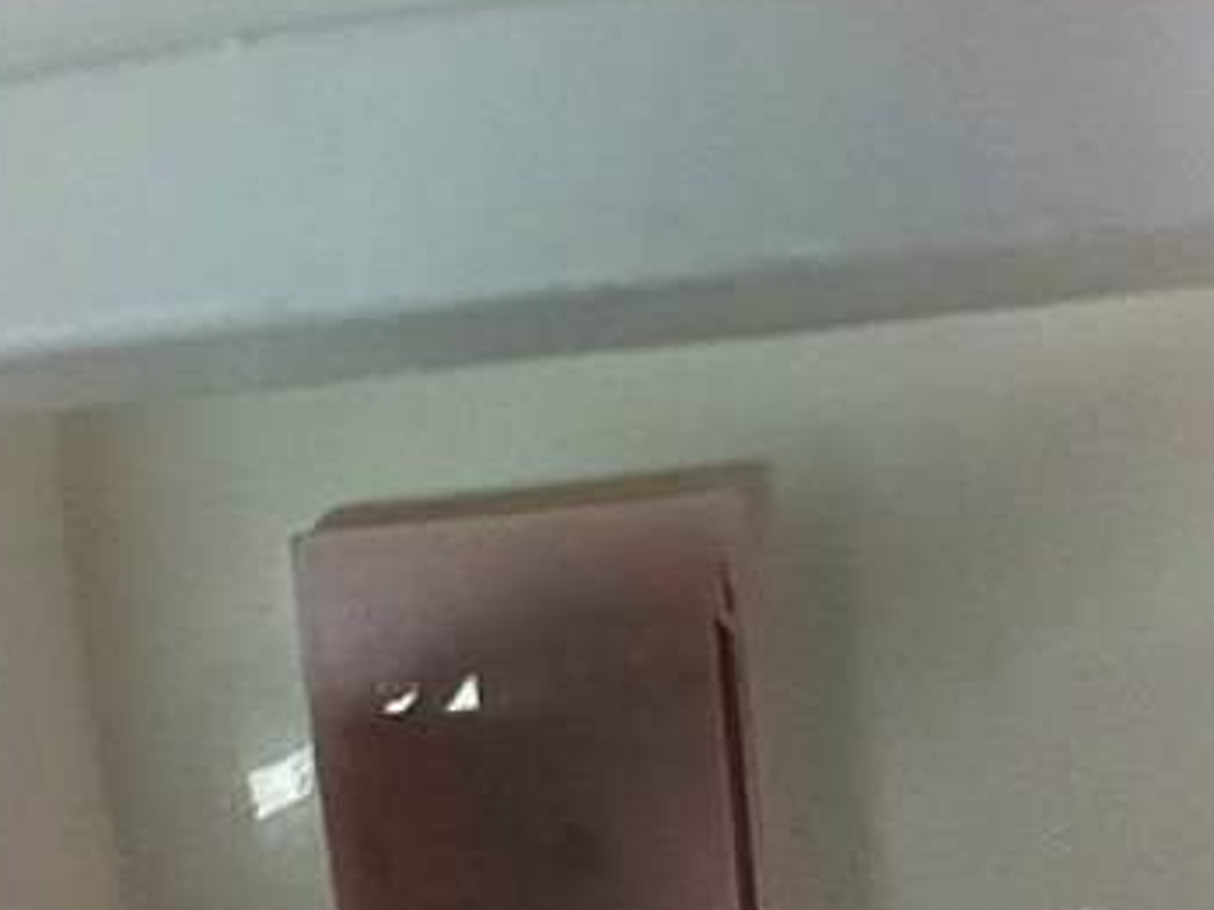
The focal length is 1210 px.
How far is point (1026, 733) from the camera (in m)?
0.14
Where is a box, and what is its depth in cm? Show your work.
Pixel: (537, 789)
Edges: (323, 816), (751, 775)
Size in pixels = √((751 − 323)² + (816 − 775)²) = 430 px
True size ≈ 4.9 cm
Depth = focal length × true size / size in pixels = 1210 × 4.9 / 430 = 13.8 cm
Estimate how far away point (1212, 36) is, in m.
0.06
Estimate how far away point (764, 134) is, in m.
0.06
